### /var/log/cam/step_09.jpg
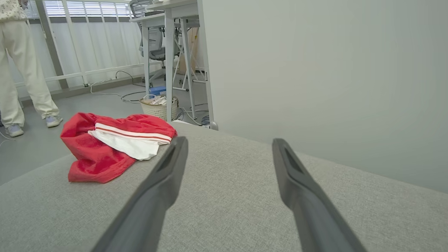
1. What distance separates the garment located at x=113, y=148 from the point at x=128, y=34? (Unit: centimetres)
A string stretched from the garment located at x=113, y=148 to the point at x=128, y=34 would measure 312 cm.
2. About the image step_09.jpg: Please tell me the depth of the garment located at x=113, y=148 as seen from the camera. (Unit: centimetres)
Along the camera's viewing axis, the garment located at x=113, y=148 is 41 cm out.
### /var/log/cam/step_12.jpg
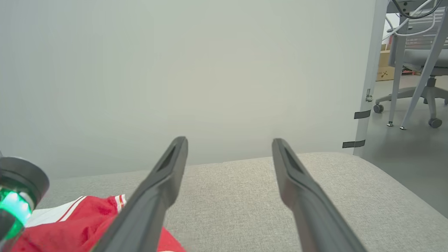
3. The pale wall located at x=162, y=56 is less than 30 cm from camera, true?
no
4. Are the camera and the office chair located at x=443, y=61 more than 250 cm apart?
no
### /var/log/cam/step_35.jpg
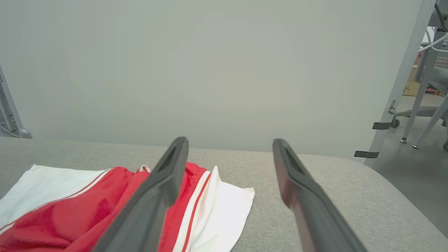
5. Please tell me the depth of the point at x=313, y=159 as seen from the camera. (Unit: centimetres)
The point at x=313, y=159 appears at a camera distance of 45 cm.
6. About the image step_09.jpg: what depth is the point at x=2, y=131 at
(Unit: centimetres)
The point at x=2, y=131 sits 171 cm from the camera.
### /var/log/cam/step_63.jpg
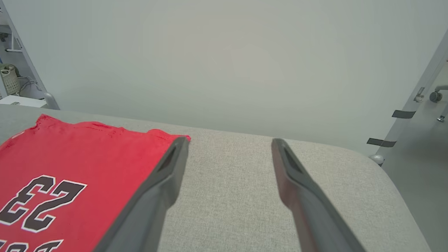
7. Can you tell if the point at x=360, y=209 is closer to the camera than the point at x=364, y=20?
yes
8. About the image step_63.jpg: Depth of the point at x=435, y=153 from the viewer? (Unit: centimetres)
Seen from the camera, the point at x=435, y=153 lies at a depth of 96 cm.
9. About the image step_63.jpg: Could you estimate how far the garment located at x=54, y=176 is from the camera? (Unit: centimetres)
Looking through the camera, the garment located at x=54, y=176 is about 33 cm away.
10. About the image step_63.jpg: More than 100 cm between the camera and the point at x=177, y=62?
no
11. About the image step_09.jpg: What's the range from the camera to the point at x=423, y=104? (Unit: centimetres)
The picture puts the point at x=423, y=104 at a depth of 43 cm.
